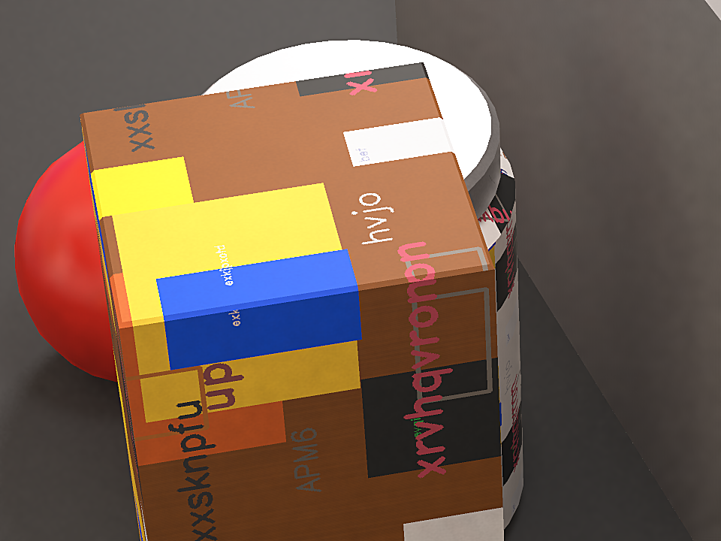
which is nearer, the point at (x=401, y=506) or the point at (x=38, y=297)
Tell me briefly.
The point at (x=401, y=506) is closer to the camera.
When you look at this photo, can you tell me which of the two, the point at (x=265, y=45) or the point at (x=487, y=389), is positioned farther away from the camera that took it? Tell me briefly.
The point at (x=265, y=45), it's more distant.
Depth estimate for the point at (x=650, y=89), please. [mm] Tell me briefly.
About 725 millimetres.
